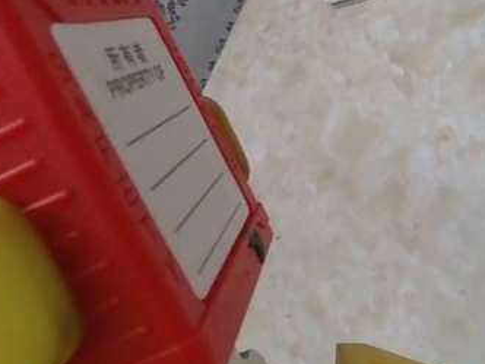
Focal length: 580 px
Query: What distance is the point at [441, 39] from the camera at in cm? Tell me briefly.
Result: Close to 42.4 centimetres.
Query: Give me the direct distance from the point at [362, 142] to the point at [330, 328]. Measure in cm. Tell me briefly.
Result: ~14.8 centimetres
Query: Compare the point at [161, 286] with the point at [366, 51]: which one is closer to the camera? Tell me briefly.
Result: The point at [161, 286] is nearer the lens.
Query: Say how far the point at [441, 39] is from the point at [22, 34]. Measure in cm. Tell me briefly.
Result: Estimated: 42.4 centimetres.
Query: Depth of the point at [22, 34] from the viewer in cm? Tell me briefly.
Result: The point at [22, 34] sits about 4.8 centimetres away.
